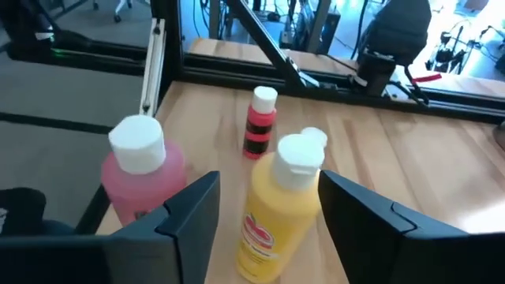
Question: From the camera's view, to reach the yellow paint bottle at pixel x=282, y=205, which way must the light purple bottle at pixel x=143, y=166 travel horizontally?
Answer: right

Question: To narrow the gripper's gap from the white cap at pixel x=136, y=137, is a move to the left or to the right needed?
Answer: left

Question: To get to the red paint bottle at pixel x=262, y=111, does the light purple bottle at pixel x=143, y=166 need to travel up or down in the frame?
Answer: up

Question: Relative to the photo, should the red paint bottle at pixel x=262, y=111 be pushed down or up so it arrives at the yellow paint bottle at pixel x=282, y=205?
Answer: down

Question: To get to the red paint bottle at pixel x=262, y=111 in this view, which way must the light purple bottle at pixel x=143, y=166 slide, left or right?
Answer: right

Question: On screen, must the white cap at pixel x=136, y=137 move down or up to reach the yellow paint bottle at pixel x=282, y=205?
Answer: down

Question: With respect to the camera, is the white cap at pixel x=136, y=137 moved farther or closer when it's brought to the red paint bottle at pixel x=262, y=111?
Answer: farther

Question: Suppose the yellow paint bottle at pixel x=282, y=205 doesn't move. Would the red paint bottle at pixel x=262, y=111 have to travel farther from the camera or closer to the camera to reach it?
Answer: closer

